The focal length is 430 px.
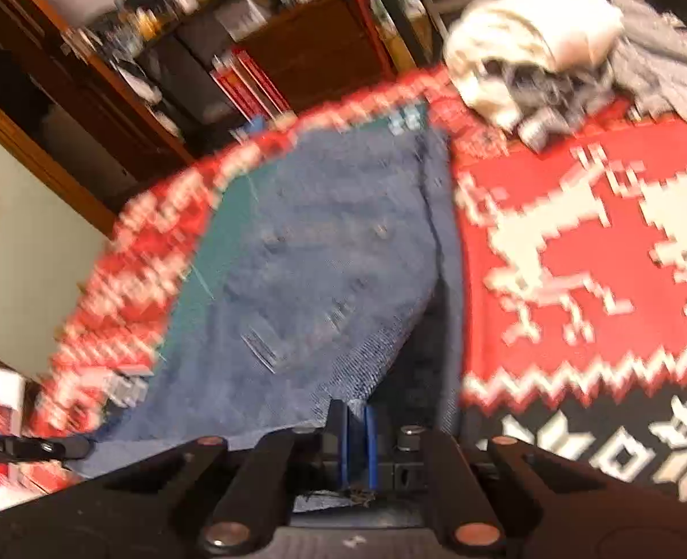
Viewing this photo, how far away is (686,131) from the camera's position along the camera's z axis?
241mm

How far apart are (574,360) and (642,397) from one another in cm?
4.6

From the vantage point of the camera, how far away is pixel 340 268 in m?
0.314

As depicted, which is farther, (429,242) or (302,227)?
(302,227)

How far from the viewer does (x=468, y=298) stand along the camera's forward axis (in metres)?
0.272

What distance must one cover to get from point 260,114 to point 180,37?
0.682 metres

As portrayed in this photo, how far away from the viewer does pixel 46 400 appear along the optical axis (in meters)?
0.540

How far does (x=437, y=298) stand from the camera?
10.78 inches

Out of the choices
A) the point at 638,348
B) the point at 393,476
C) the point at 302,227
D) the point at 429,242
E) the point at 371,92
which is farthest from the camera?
the point at 371,92

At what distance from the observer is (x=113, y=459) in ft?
0.864

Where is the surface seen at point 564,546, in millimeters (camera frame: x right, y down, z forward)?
(31, 36, 44)

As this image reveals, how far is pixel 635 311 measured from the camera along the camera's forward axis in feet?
0.666

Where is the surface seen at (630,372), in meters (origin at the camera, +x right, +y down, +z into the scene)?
(0.154, 0.048, 0.186)

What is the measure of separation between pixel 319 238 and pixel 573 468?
29.9 centimetres

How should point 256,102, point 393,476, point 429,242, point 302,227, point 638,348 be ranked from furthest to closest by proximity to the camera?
point 256,102, point 302,227, point 429,242, point 638,348, point 393,476

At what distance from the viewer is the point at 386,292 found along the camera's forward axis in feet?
0.912

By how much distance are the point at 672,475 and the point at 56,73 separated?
9.539ft

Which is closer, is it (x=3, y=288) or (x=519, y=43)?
(x=519, y=43)

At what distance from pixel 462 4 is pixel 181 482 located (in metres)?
1.733

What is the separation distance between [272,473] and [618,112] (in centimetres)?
37.7

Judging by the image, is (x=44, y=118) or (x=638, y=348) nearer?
(x=638, y=348)

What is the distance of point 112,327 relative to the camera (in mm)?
529

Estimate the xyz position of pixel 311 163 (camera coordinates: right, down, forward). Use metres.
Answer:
(-0.032, -0.117, 0.418)
